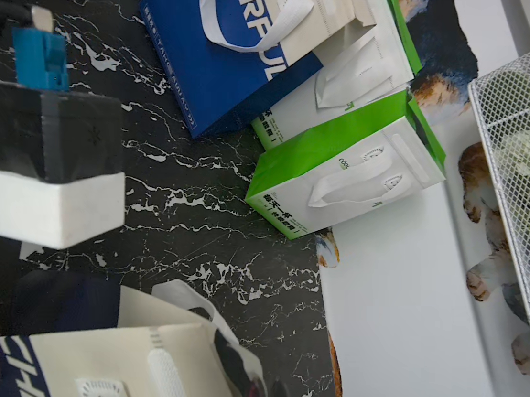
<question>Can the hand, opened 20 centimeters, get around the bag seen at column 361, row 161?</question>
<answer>Yes.</answer>
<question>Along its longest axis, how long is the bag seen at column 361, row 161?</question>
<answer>Around 26.6 centimeters.</answer>
